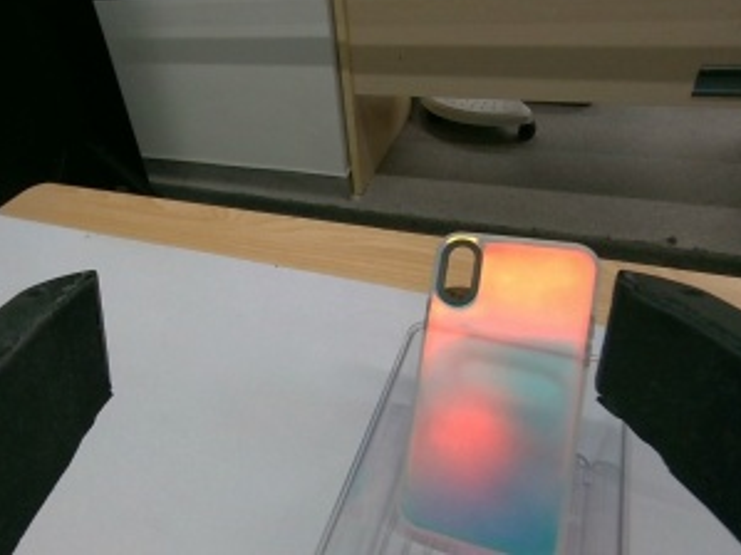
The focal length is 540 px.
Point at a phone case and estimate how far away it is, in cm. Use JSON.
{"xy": [484, 486], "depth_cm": 24.2}
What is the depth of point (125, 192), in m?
1.701
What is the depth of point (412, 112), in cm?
206.1
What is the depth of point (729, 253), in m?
1.256
